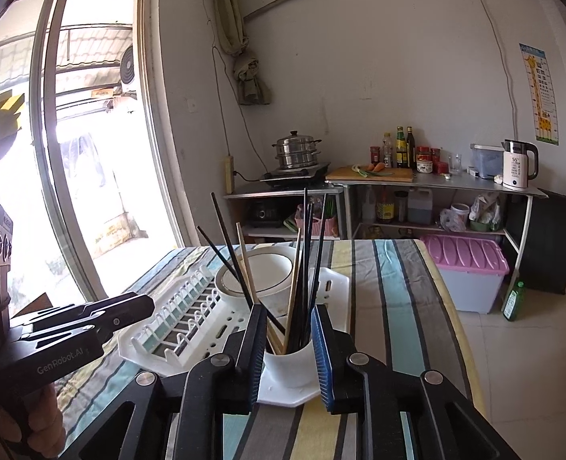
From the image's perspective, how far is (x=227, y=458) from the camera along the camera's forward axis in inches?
6.73

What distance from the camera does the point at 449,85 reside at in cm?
105.8

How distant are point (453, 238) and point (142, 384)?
1601 millimetres

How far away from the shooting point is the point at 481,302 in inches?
38.60

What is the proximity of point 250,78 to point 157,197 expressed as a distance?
1.032 meters

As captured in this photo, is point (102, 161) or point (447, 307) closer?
point (447, 307)

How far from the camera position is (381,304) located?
373 mm

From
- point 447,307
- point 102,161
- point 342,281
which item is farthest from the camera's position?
point 102,161

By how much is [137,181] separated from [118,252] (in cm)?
109.6

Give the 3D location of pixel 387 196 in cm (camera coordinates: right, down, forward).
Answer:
(63.6, -21.2, 141.2)

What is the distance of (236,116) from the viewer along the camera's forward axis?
5.053ft

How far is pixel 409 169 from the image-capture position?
4.042 feet

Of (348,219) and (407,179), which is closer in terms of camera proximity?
(407,179)

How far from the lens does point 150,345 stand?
0.334 meters

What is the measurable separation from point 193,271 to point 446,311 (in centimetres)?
56.3

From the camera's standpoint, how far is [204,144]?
4.374 feet

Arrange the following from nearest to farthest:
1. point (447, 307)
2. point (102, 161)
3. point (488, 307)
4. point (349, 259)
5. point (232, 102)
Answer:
point (447, 307)
point (349, 259)
point (488, 307)
point (232, 102)
point (102, 161)

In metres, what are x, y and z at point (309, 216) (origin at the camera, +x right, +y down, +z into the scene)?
(0.033, -0.016, 0.303)

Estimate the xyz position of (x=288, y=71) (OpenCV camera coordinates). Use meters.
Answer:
(0.030, -1.120, 1.482)

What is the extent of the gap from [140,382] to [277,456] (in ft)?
0.712

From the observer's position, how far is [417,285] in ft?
1.289

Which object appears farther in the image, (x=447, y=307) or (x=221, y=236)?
(x=221, y=236)

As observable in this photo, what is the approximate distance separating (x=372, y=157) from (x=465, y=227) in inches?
28.57
